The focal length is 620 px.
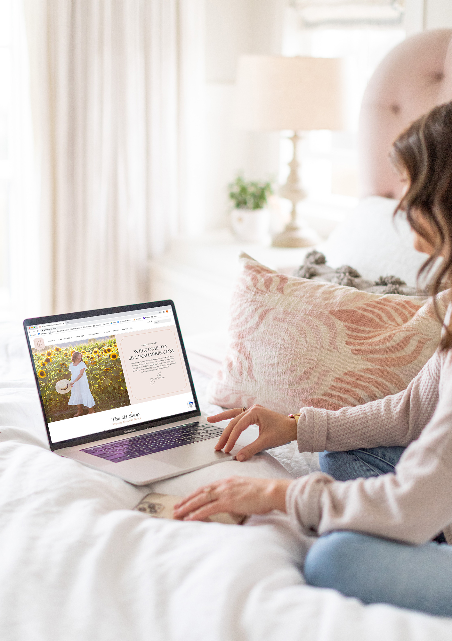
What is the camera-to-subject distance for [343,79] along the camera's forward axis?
7.77 ft

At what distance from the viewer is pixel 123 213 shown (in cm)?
287

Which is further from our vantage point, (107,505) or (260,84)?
(260,84)

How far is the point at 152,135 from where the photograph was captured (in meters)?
2.87

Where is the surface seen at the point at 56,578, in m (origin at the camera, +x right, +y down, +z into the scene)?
(-0.19, 0.28, 0.68)

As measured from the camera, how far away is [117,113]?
277 cm

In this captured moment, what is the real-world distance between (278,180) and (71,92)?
3.54 feet

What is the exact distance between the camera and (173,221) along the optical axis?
307 cm

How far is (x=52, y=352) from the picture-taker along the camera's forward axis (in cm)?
110

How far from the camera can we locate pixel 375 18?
8.20ft

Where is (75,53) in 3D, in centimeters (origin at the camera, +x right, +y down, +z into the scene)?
(-64, -113, 262)

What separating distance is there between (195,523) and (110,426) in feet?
1.23

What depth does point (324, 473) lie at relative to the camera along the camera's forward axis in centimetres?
106

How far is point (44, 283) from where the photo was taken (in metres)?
2.81

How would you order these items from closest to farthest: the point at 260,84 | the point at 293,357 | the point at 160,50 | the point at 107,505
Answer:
the point at 107,505, the point at 293,357, the point at 260,84, the point at 160,50

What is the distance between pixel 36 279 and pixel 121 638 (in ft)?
7.88

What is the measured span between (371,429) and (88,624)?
0.57 meters

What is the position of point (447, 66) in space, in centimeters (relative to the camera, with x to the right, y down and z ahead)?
(63, -72, 176)

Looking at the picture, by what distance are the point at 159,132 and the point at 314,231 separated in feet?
2.81

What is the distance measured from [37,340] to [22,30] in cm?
198

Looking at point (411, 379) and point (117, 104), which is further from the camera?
point (117, 104)

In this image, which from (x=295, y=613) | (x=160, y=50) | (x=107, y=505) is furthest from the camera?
(x=160, y=50)

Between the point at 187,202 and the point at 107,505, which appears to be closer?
the point at 107,505
